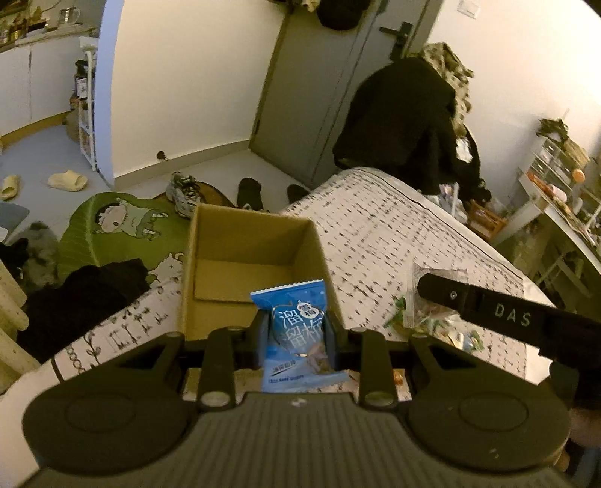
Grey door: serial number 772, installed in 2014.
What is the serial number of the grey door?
The grey door's serial number is 772.

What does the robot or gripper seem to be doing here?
It seems to be holding a packet near an open box, perhaps to put it in or take it out.

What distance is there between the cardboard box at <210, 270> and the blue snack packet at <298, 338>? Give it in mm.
roughly 266 millimetres

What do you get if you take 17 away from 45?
28

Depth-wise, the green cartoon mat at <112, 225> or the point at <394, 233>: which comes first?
the point at <394, 233>

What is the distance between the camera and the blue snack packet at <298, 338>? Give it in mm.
roughly 131 millimetres

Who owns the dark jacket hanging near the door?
The photo doesn't show who owns it.

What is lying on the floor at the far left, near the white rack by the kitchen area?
It is a pair of pale, cream-coloured slippers.

